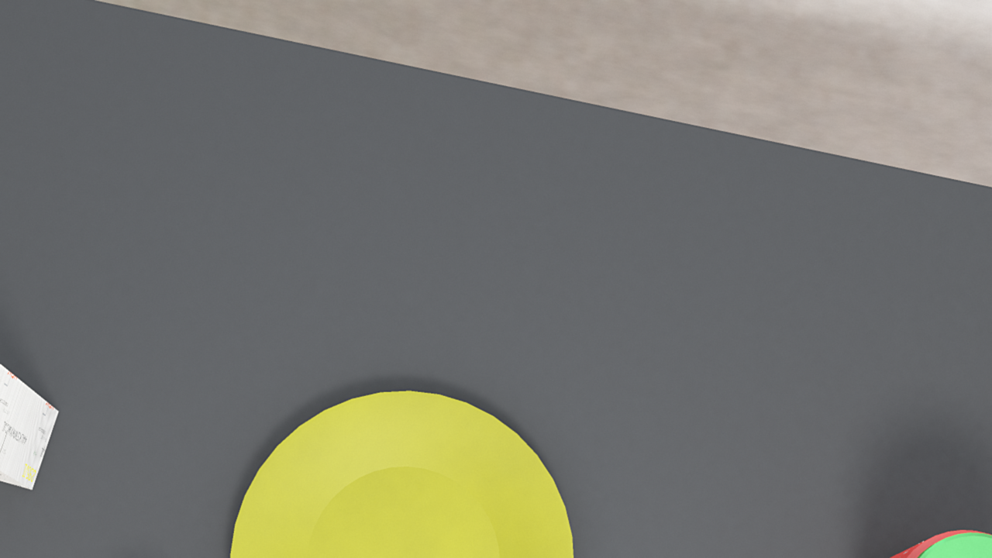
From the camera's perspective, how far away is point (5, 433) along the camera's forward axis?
1.074 m

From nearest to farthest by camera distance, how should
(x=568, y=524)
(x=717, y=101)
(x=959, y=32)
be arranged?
(x=568, y=524) < (x=959, y=32) < (x=717, y=101)

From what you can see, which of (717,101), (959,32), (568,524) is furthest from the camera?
(717,101)

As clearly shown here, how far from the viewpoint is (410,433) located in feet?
3.804

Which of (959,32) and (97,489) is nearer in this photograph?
(97,489)

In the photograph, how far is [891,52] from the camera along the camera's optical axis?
1.594m

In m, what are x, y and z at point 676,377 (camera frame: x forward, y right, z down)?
(1.181, 0.110, 0.060)

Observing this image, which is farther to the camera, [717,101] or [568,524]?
[717,101]

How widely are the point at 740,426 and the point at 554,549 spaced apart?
138mm

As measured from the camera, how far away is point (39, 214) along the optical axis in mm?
1203

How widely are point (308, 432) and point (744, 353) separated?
271 mm

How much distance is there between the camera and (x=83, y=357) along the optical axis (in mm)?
1181

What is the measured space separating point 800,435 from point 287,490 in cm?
31.1

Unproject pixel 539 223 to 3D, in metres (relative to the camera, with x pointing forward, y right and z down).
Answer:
(1.203, 0.027, -0.035)

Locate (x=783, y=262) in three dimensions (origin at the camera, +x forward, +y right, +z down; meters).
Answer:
(1.198, 0.179, -0.010)

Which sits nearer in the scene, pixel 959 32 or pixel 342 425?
pixel 342 425

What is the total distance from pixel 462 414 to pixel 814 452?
216 millimetres

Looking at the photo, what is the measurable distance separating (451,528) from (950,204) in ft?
1.220

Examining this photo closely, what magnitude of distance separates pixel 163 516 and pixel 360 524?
0.119 metres

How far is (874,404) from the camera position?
1.177m

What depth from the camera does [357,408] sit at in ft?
3.793

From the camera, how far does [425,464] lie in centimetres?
116.2

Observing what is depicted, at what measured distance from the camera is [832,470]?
116.8cm
